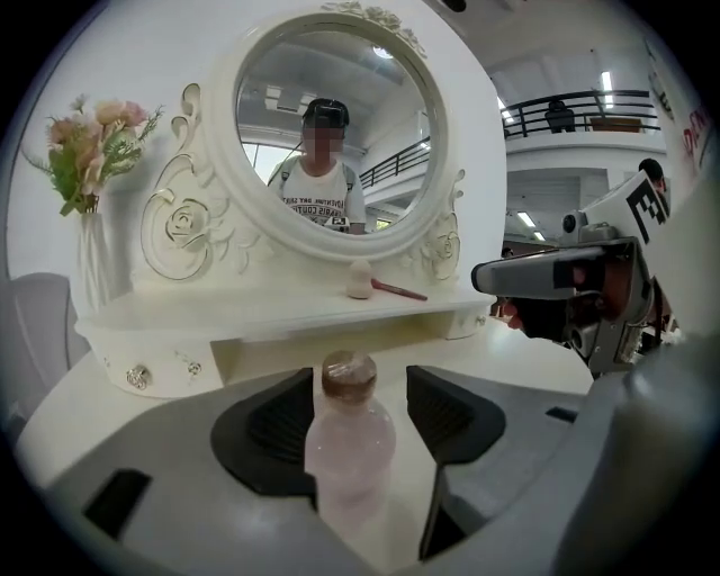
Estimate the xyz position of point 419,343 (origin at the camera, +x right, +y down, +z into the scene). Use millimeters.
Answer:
(116, 115, 323)

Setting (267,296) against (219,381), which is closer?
(219,381)

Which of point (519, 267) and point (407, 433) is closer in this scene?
point (519, 267)

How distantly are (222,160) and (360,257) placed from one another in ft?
0.86

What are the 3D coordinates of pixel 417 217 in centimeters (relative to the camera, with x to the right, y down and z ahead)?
(12.3, -15.2, 34.7)

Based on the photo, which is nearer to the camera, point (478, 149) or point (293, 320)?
point (293, 320)

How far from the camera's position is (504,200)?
630 mm

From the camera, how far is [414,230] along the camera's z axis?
343mm

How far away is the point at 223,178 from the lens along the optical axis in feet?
0.56

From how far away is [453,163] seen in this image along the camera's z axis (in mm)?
348

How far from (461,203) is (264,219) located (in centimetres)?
49.9

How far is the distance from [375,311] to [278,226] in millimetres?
181

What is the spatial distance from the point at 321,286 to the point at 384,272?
133 mm

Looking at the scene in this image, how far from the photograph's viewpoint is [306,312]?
7.48 inches

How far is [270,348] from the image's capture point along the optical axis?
0.25m

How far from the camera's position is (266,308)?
18.7cm

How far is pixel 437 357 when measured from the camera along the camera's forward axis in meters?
0.28
